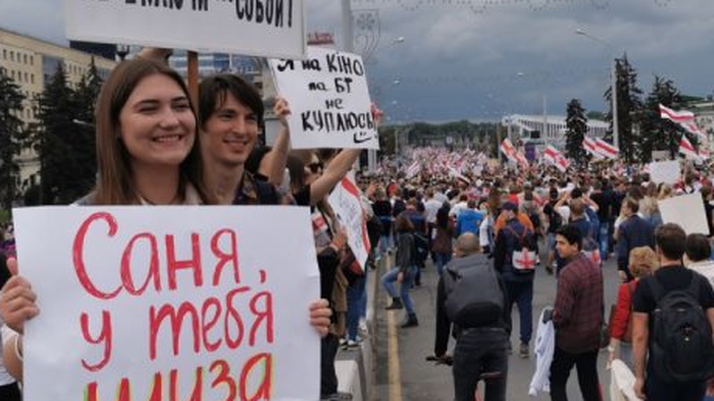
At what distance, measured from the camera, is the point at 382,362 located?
12.0 metres

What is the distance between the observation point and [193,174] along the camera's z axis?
2917 mm

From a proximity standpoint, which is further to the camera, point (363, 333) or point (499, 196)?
point (499, 196)

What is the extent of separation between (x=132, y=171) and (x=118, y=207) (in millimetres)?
225

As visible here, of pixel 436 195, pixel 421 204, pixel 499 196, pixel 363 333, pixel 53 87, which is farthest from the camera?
pixel 53 87

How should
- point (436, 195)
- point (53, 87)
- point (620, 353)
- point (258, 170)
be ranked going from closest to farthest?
point (258, 170)
point (620, 353)
point (436, 195)
point (53, 87)

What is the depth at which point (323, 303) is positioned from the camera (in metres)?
2.97

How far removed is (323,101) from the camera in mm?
6433

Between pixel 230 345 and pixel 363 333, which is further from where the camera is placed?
pixel 363 333

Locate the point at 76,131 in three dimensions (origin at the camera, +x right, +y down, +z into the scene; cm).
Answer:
(-2291, -566, 7913)

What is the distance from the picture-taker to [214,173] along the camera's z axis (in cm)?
331

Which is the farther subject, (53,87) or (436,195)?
(53,87)

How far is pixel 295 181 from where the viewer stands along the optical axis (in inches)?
187

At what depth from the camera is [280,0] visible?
391 cm

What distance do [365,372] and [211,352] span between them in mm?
7320

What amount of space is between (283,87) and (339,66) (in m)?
0.62

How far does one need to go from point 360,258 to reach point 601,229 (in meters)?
14.6

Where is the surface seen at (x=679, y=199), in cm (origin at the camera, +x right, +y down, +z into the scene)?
(374, -1, 1088)

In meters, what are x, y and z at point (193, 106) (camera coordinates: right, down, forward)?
(-0.50, -0.29, 2.94)

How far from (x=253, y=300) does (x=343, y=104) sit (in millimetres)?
3918

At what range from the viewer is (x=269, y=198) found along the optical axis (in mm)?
3423

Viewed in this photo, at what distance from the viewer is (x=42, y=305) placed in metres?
2.45

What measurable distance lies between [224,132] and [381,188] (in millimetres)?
15641
